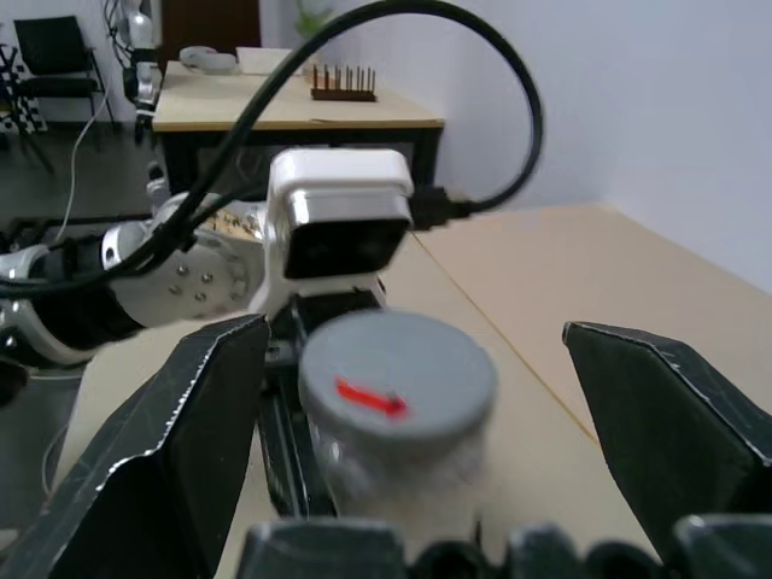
The real-world width of the grey lid is close to 45 millimeters.
